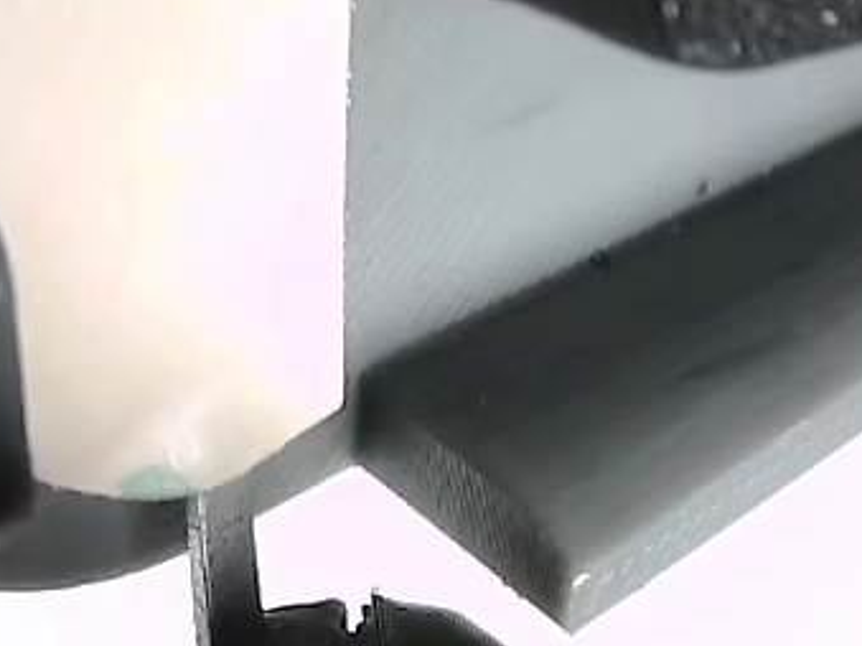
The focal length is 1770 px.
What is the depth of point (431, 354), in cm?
12.3
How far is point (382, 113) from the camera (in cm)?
10.8
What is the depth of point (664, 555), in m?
0.119
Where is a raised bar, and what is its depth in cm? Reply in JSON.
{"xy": [771, 331], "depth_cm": 13.1}
